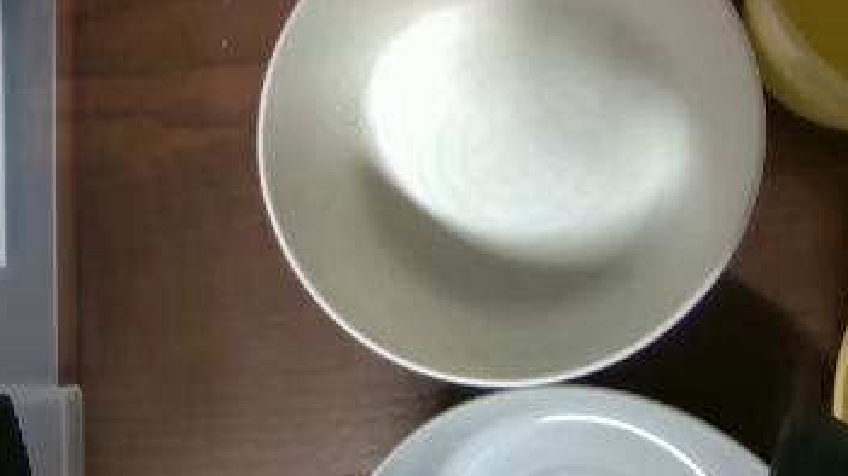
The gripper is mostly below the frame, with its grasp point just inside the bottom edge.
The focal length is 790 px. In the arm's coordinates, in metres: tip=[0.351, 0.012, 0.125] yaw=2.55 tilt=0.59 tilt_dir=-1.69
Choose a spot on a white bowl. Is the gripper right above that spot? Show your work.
White bowl: pixel (508, 129)
Spot straight below the gripper: (503, 362)
Error right in the image ≈ -0.005 m
Error up in the image ≈ 0.061 m
Image right, in the arm's axes = (cos(yaw), sin(yaw)) = (cos(2.55), sin(2.55)) = (-0.830, 0.558)
Image up, in the arm's axes = (-sin(yaw), cos(yaw)) = (-0.558, -0.830)
Move = error right * image right + error up * image up = -0.005 * (-0.830, 0.558) + 0.061 * (-0.558, -0.830) = (-0.030, -0.053) m
Goal = tip + move = (0.351, 0.012) + (-0.030, -0.053) = (0.321, -0.041) m
Distance to move = sqrt((-0.030)^2 + (-0.053)^2) = 0.061 m
Lined up (within 0.02 m)? 0.061 >= 0.02, so no
